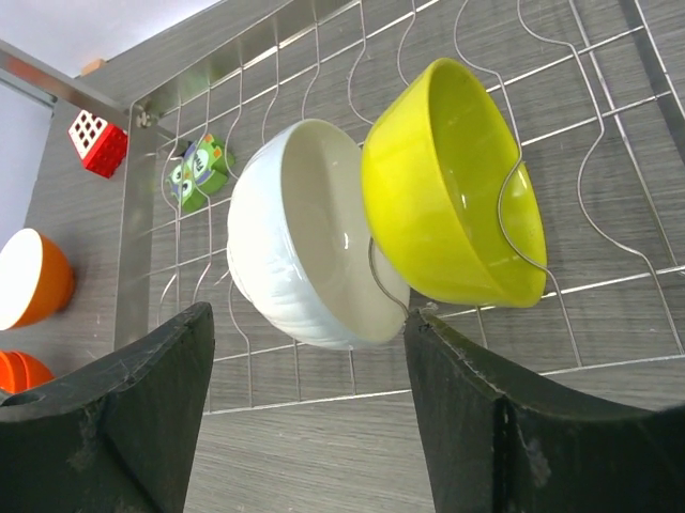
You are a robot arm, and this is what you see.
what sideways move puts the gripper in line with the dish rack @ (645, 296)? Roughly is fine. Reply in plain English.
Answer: 0.17 metres to the right, roughly.
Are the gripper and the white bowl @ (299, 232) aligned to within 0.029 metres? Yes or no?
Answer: yes
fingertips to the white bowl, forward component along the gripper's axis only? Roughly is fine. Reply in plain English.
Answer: 0.05 metres or so.
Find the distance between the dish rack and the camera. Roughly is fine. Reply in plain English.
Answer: It's about 0.23 metres away.
